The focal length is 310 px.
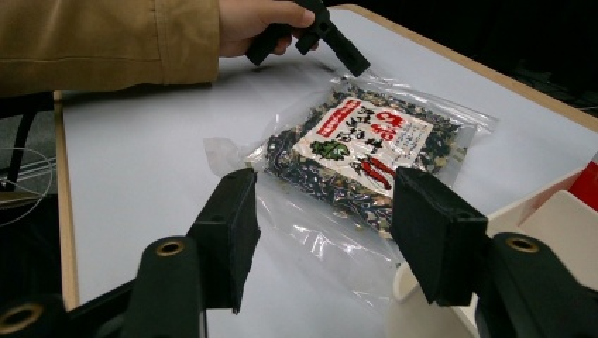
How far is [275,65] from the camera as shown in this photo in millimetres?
432

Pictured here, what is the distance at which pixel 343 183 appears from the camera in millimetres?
256

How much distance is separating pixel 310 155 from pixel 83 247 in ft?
0.628

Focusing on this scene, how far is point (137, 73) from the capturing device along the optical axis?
13.33 inches

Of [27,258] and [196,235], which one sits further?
[27,258]

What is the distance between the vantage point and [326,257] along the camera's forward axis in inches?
8.68

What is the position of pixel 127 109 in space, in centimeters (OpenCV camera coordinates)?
(-19.7, -6.9, 35.2)

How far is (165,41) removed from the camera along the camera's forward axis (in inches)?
12.70

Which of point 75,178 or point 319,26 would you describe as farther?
point 319,26

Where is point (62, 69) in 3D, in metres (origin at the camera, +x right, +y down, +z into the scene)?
(-0.237, -0.100, 0.306)

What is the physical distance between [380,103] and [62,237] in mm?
321

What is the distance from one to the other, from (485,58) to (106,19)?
170.7 cm

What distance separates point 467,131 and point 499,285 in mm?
293

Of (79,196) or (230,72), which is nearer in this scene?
(79,196)

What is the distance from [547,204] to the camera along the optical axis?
0.646ft

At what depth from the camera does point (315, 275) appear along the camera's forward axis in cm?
21.4

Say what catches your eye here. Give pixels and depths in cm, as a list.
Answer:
- bag (367, 141): 29.1 cm

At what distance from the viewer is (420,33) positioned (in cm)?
152.9
